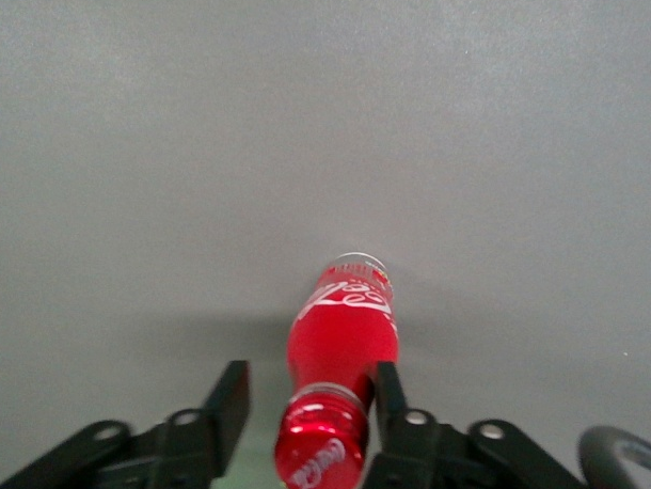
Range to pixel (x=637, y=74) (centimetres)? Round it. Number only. 26
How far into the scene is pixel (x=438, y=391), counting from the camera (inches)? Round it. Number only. 12
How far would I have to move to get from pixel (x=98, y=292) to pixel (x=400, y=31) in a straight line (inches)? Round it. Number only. 12
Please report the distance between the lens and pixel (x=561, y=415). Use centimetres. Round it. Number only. 31
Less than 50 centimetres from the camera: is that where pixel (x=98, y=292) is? yes
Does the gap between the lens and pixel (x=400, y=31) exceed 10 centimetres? yes
